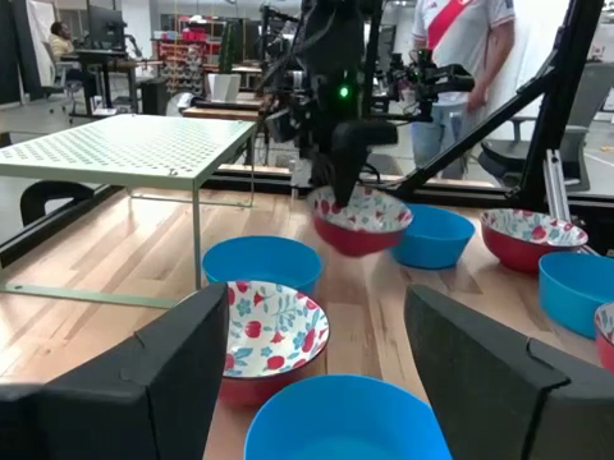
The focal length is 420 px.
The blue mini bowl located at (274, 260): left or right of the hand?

Left.

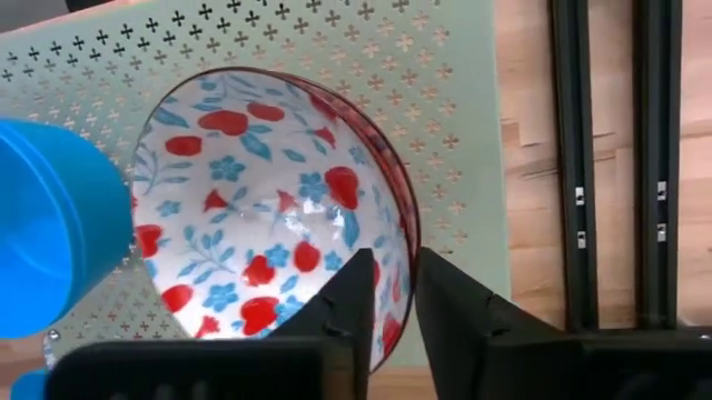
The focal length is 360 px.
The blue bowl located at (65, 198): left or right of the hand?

Left.

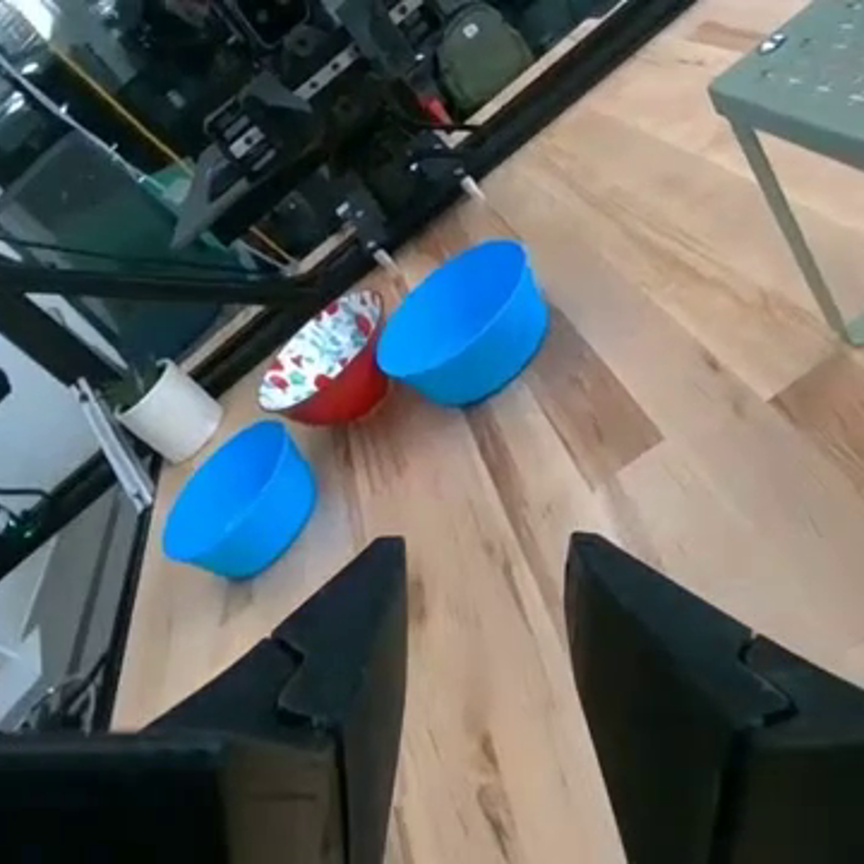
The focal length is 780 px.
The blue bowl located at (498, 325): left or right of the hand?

Right.

